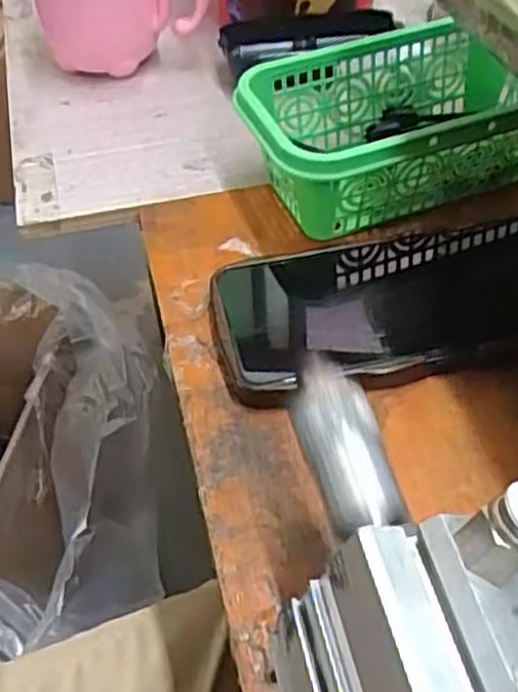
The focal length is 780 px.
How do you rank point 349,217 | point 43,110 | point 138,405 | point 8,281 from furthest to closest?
point 8,281
point 138,405
point 43,110
point 349,217

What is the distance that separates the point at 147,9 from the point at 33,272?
0.970 ft

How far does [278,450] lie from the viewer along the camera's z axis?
30.4cm

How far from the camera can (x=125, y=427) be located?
63.8 cm

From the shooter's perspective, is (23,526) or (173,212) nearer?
(173,212)

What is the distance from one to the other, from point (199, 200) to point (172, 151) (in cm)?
5.5

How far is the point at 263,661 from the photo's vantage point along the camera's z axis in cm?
25.0

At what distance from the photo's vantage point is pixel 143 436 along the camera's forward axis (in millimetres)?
658

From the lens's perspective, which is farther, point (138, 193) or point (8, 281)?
point (8, 281)

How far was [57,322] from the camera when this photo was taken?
72.6cm

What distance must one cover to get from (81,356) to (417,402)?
446 mm

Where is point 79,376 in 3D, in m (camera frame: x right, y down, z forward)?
(-0.158, 0.027, 0.677)

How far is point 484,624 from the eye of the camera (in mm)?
162

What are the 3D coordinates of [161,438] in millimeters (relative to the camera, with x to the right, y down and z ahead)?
(-87, 82, 682)

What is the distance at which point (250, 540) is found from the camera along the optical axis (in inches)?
10.98

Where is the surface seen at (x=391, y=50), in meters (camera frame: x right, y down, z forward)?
(0.069, -0.155, 0.414)

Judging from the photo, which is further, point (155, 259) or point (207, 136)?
point (207, 136)

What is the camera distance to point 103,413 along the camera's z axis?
62.4 cm

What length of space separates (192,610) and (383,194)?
0.838 ft

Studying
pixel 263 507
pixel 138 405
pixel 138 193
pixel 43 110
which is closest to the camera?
pixel 263 507

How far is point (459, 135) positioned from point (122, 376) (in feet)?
1.234

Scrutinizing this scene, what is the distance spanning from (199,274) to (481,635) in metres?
0.243

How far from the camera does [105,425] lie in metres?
0.611
